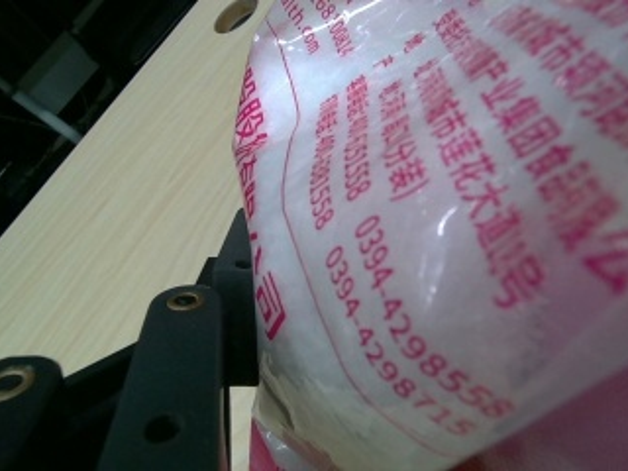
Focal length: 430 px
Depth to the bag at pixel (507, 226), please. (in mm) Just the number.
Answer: 56
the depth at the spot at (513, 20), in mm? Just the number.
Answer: 69
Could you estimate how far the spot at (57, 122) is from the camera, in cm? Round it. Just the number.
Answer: 140
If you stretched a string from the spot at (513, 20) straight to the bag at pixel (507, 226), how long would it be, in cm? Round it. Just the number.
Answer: 4
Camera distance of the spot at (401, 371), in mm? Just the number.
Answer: 62
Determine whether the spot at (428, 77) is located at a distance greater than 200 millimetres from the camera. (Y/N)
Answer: N
